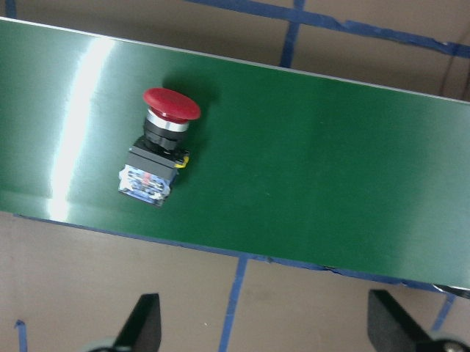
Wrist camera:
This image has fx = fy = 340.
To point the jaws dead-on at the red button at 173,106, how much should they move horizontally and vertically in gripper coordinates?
left 5.4 cm, up 9.6 cm

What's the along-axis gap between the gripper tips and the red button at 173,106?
about 7.7 cm

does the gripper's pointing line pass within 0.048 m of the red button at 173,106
no

